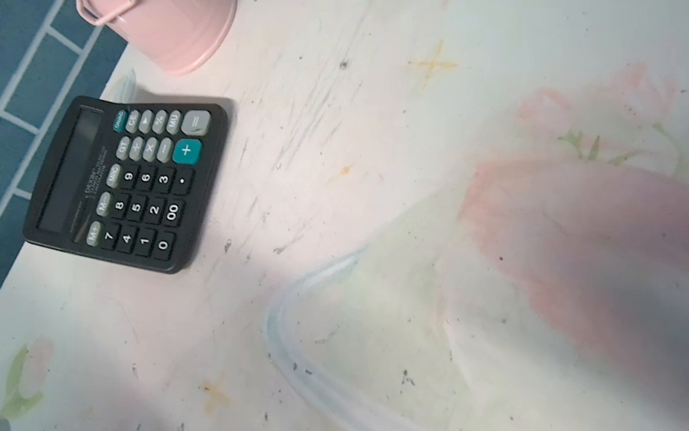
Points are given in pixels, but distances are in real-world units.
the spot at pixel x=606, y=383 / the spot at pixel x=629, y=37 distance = 0.149 meters
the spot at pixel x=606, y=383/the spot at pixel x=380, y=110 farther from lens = The spot at pixel x=380, y=110
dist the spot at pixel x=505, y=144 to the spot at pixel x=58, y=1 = 0.450 meters
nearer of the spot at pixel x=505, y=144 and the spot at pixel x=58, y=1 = The spot at pixel x=505, y=144
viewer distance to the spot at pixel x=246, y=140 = 0.294 meters
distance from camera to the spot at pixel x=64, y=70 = 0.431 meters
